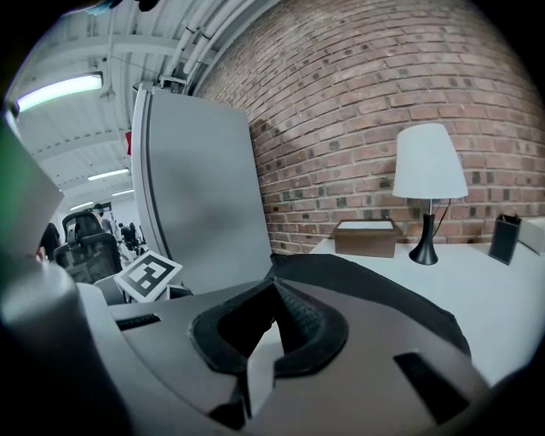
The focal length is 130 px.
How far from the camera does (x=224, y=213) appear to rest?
54.2cm

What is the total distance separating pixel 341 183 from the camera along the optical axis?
487 millimetres

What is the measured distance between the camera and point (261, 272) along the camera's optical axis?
0.70m

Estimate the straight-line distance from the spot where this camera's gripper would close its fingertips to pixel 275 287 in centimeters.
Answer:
1.3

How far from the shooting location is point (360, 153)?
1.337 ft

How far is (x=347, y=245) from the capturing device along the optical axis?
0.41 meters

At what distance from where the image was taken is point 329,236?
580 millimetres

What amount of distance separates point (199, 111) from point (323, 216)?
73.9 cm

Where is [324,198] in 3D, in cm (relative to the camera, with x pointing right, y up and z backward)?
(22.7, 7.9, -55.5)

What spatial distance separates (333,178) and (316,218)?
0.20m

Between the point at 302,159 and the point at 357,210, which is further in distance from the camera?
the point at 302,159

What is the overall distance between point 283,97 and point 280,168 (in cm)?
38.9

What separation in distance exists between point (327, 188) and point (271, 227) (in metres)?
0.43

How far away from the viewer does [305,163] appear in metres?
0.57

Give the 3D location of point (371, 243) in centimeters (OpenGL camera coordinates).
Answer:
(31.4, -8.9, -35.0)

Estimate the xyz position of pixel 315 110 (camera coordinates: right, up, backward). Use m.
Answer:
(0.185, 0.471, -0.460)

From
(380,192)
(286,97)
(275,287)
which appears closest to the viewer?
(275,287)

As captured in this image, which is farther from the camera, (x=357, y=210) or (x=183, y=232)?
(x=357, y=210)

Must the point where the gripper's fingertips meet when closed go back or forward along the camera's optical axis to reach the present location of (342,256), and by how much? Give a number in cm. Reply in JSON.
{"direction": "forward", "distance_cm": 30.6}

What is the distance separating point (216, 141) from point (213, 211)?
31.6 cm

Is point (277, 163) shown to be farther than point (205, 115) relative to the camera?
Yes

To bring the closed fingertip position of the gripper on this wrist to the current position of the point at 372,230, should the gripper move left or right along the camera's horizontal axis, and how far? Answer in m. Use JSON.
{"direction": "right", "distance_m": 0.319}

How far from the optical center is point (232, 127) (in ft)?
1.84

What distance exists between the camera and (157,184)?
33.8 cm

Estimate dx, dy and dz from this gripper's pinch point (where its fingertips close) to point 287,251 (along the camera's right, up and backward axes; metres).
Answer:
(0.092, -0.167, -0.675)

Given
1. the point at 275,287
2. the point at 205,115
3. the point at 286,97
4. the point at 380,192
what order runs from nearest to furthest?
the point at 275,287, the point at 380,192, the point at 205,115, the point at 286,97

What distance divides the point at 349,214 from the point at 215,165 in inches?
23.95
